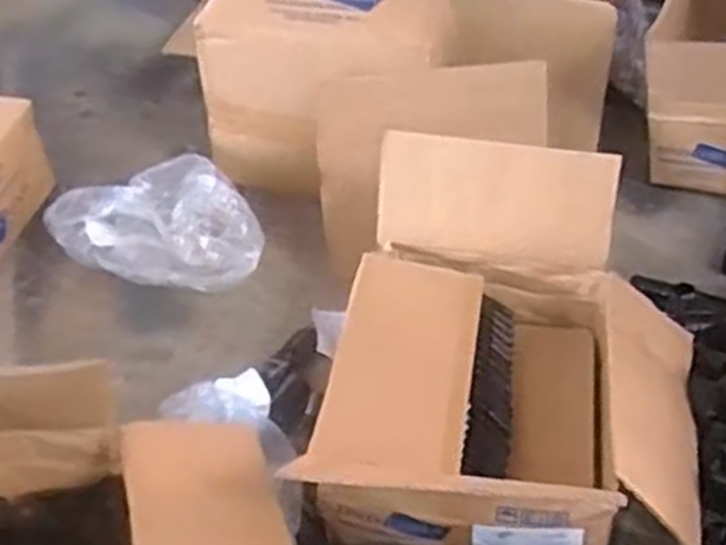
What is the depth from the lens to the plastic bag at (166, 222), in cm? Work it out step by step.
Edge pixels: (43, 222), (260, 223)
True size across the view ≈ 26.8 cm
Size in the image = √((260 − 43)² + (223 − 222)²) = 217 px
Focal length ≈ 970 px
Distance from the camera = focal length × true size / size in the image = 970 × 26.8 / 217 = 119.8 cm
